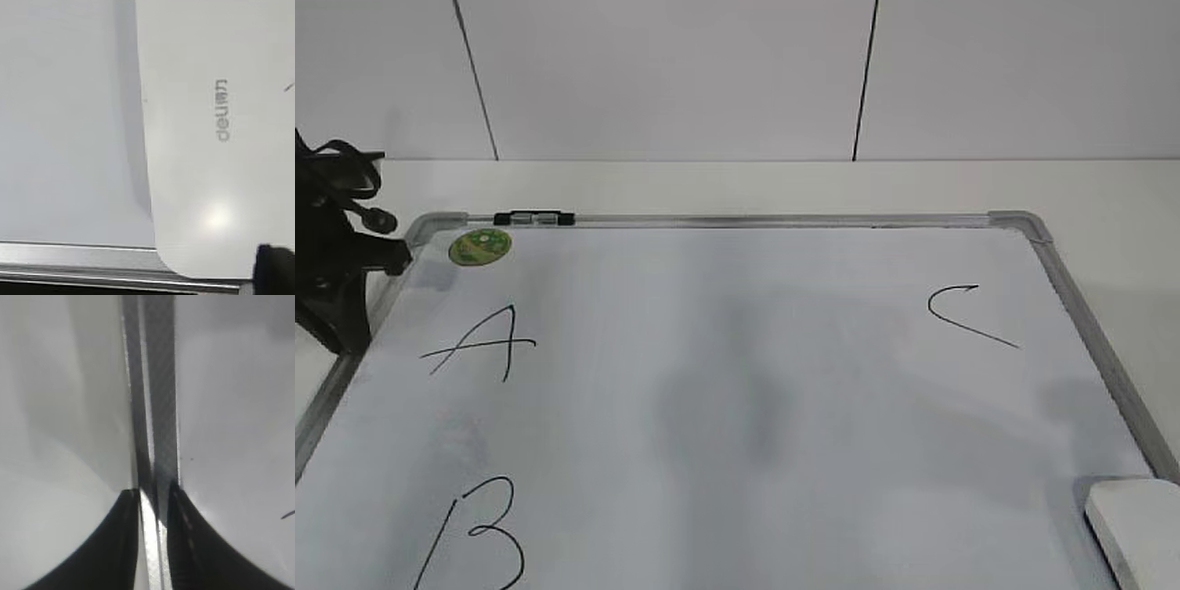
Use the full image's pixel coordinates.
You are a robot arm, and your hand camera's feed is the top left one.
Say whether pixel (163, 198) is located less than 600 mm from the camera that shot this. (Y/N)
Y
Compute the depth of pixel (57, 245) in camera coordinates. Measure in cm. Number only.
29.4
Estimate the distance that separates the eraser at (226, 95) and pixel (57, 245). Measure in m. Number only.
0.115
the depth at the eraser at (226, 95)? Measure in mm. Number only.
235
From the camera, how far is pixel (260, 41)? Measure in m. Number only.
0.231
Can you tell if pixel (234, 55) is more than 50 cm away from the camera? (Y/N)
N
